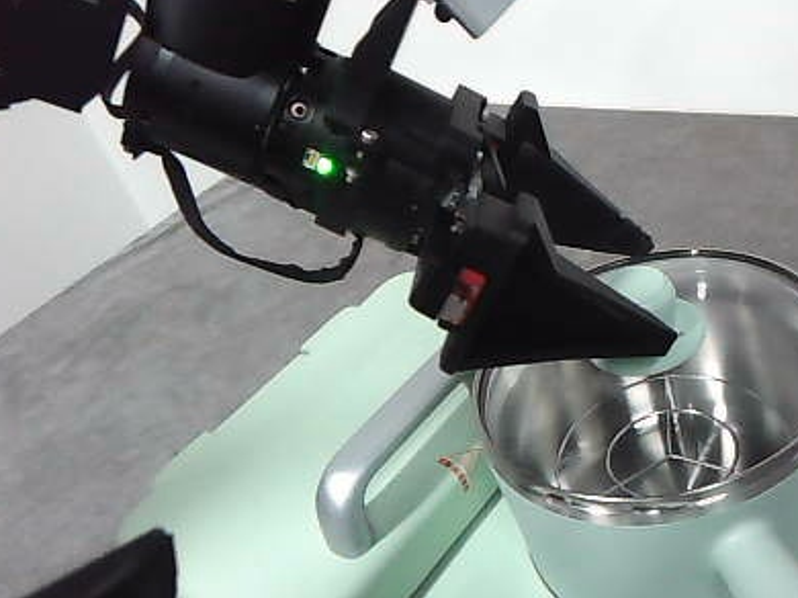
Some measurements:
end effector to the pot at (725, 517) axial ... 0.186 meters.
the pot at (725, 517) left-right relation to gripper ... Right.
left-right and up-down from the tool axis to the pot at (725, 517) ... 0.076 meters right, 0.112 meters down.
